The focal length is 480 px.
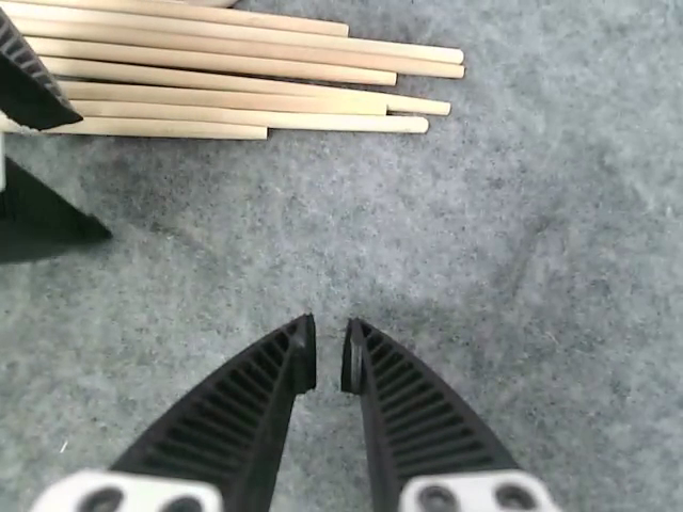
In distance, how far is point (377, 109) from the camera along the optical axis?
0.550 feet

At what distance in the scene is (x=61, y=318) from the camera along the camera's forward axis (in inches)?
5.71

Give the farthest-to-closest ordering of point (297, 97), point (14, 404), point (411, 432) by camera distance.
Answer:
point (297, 97), point (14, 404), point (411, 432)

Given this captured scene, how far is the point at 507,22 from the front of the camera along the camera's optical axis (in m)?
0.19

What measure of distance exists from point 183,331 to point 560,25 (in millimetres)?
178

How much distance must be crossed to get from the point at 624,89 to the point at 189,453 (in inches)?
7.47

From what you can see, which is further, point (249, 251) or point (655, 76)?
point (655, 76)

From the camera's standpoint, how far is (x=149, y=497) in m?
0.07

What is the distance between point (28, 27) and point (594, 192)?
0.20 m

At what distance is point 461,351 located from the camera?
15.1 centimetres

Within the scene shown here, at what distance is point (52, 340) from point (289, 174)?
8.8cm

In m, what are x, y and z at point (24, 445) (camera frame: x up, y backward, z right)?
(-0.053, -0.135, -0.093)

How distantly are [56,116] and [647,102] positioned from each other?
202 mm

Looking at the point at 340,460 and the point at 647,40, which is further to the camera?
the point at 647,40

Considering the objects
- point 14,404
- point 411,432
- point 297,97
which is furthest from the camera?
point 297,97

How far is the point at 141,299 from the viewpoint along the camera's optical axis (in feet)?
0.49

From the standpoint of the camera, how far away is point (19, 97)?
0.13m

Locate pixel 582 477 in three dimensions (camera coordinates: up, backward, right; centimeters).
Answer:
(-6.6, -14.4, 6.9)

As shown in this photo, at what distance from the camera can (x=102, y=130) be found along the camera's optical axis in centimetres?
16.0

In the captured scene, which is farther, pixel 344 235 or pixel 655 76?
pixel 655 76

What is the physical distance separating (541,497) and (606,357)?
0.10 meters

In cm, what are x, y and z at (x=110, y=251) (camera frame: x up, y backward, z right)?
(0.2, -15.1, -7.6)

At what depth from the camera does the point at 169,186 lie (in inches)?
6.26
